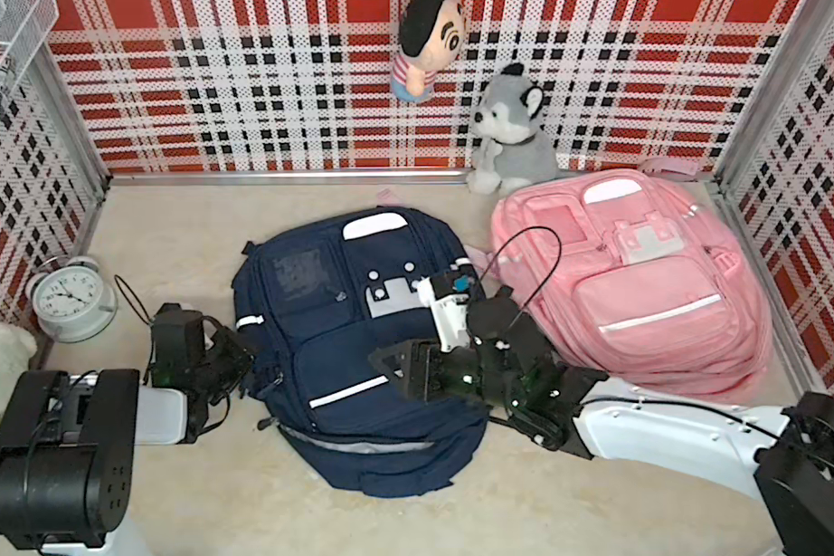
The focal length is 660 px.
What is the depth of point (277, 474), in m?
0.900
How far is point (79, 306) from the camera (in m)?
1.004
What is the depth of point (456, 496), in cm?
86.3
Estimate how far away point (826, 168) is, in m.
1.008
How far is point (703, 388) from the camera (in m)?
0.917
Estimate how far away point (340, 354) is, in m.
0.958
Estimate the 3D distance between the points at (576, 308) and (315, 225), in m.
0.440
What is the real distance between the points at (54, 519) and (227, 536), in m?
0.412
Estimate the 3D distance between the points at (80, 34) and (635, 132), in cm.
96.9
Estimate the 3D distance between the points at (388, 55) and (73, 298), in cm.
62.8
